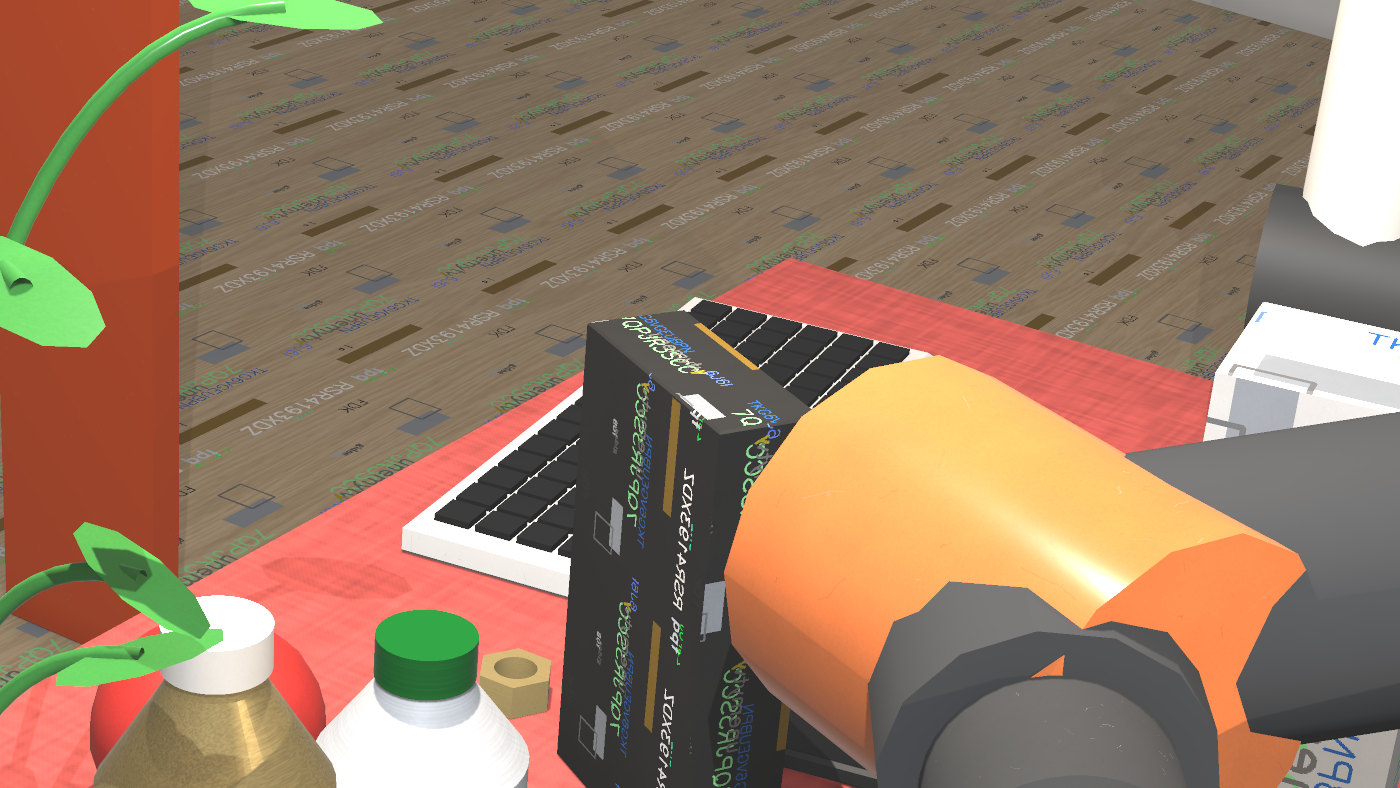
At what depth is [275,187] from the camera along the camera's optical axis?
11.473 feet

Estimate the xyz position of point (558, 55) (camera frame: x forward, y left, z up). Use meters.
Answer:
(4.159, 0.227, 0.543)

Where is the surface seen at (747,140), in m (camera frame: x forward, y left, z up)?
(3.846, -0.070, 0.376)

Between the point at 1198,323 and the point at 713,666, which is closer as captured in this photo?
the point at 713,666

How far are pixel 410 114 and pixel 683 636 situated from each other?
3.056m

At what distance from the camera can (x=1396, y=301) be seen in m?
1.018

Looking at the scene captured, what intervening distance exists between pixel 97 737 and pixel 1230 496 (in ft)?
1.295

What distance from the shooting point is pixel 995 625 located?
607 millimetres

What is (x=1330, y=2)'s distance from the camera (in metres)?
4.621

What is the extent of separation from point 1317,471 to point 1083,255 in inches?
113.85

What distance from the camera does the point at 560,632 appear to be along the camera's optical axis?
102.4 cm

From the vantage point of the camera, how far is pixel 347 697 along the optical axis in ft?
3.169

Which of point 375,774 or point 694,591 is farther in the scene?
point 694,591

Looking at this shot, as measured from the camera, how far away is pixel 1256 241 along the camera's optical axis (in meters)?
3.626

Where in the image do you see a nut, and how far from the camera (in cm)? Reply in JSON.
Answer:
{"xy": [516, 682], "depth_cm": 95.9}

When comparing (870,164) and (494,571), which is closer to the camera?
(494,571)

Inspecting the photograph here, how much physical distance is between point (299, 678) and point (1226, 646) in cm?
34.6

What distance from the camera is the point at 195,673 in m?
0.675
